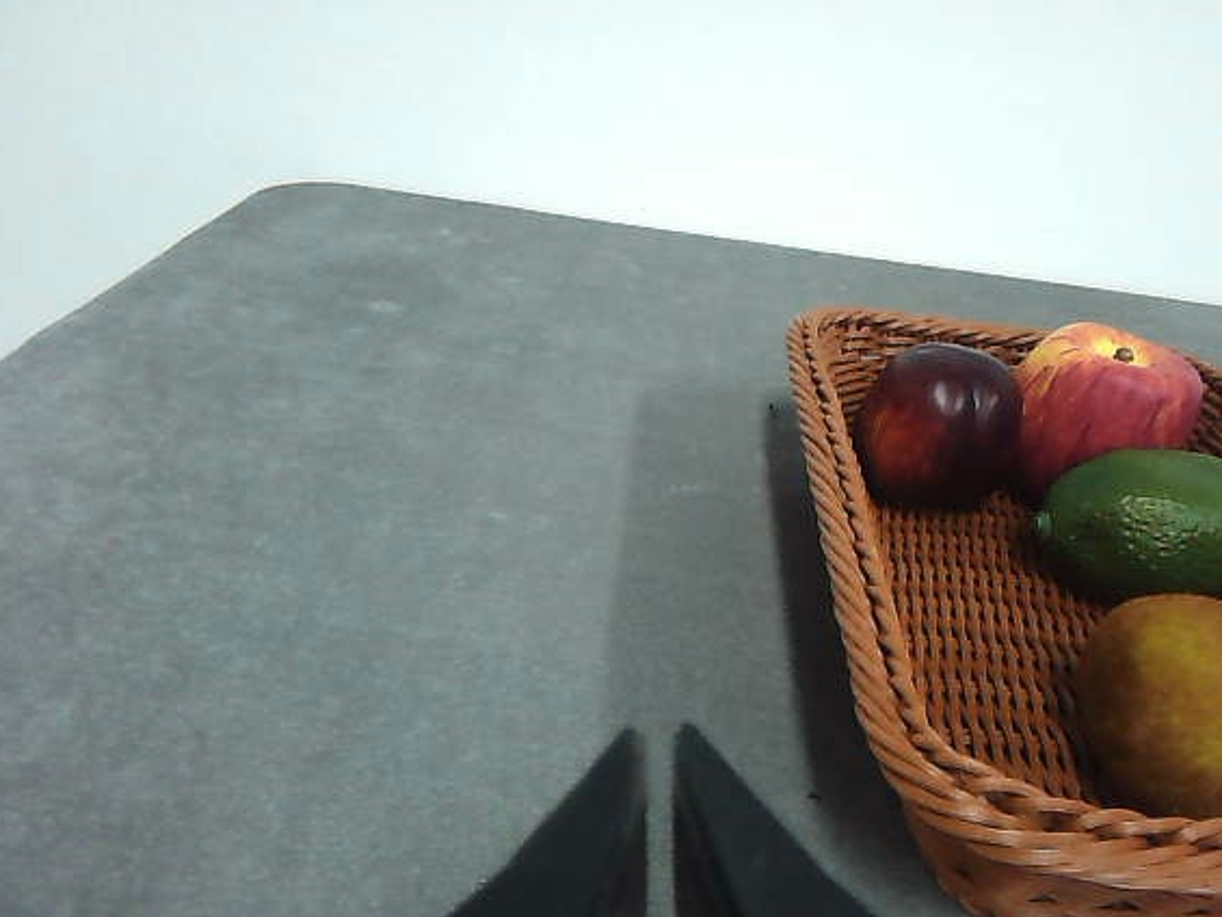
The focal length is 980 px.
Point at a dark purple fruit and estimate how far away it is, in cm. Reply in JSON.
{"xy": [941, 424], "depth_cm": 36.8}
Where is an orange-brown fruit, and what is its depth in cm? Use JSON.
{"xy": [1205, 706], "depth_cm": 25.0}
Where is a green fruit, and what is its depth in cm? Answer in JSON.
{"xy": [1162, 522], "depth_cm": 33.1}
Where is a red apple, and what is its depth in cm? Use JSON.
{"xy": [1104, 394], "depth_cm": 37.0}
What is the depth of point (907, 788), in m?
0.207
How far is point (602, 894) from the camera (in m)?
0.085
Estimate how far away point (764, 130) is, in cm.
66.9
